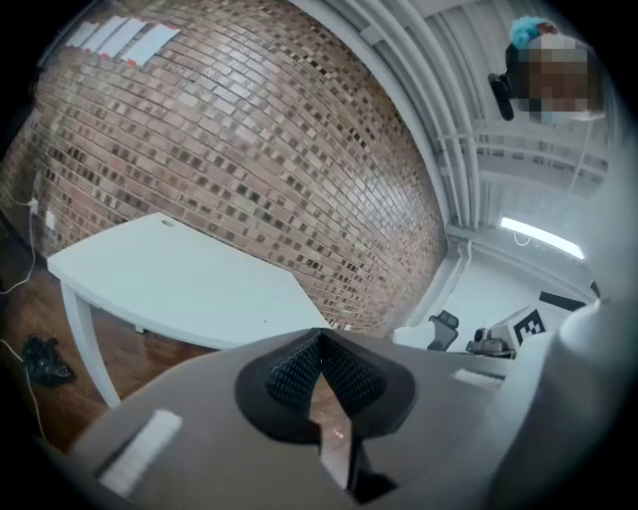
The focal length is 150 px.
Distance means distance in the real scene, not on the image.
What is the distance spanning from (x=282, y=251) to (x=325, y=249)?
0.30 m

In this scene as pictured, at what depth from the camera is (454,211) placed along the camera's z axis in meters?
2.06

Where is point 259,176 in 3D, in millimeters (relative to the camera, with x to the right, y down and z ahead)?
(-291, -392, 683)

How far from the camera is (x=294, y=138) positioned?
687 millimetres

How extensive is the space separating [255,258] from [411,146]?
5.436 ft

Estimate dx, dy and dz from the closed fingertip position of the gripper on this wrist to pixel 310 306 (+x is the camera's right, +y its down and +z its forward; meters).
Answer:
(-0.038, 0.177, 0.530)

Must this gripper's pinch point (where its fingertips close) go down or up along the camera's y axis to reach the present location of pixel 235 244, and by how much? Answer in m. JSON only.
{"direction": "up", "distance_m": 0.105}

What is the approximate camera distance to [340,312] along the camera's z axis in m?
1.38

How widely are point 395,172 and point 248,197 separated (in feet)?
3.87

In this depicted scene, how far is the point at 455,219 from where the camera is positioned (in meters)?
2.13

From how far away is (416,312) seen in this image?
2.66 m

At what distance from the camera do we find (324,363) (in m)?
0.10

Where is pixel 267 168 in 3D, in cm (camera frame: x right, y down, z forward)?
(-25.4, -43.7, 68.7)

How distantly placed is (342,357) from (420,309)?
3.48 metres

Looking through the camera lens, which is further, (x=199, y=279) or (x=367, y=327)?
(x=367, y=327)

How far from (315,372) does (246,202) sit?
0.79m

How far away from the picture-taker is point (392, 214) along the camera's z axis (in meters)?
1.27

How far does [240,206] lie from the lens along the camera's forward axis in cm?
69.1

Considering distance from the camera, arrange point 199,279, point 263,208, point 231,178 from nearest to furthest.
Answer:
point 199,279
point 231,178
point 263,208

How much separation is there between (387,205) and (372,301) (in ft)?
3.41

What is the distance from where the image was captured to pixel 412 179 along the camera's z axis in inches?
49.79

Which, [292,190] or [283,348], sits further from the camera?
[292,190]

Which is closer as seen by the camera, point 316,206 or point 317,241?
point 316,206

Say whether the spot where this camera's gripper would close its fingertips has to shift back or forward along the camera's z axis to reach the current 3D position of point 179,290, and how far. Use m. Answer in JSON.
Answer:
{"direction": "forward", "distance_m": 0.162}

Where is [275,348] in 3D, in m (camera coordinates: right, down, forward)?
(-0.023, 0.052, 0.074)

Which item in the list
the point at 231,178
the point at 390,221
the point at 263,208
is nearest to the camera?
the point at 231,178

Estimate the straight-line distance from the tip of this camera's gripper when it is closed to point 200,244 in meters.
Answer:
0.65
